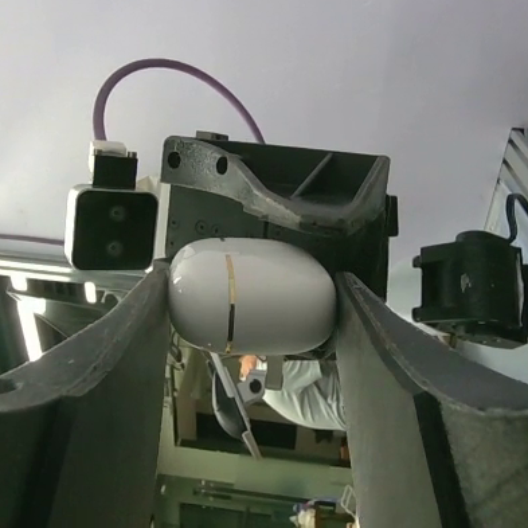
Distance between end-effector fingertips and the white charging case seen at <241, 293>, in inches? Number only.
0.7

